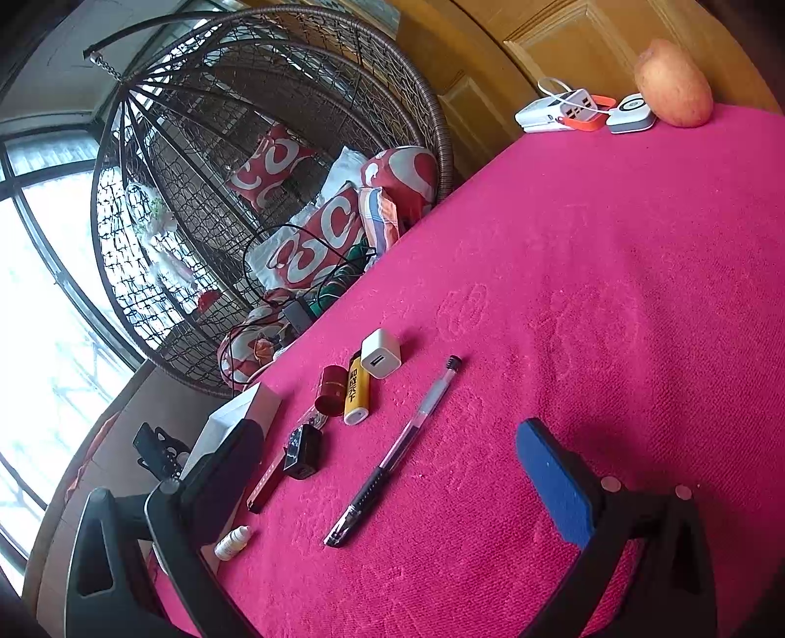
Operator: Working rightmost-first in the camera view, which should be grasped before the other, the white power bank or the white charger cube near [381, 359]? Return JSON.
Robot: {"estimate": "the white power bank"}
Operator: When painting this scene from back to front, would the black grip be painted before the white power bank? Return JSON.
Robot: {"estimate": "no"}
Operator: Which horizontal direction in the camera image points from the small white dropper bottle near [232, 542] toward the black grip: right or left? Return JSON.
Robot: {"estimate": "right"}
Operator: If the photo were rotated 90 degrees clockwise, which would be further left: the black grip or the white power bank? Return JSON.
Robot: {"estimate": "the black grip"}
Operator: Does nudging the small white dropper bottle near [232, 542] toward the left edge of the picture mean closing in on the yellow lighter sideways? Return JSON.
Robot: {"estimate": "no"}
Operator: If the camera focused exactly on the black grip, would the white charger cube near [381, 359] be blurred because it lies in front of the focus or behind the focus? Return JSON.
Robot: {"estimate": "behind the focus"}
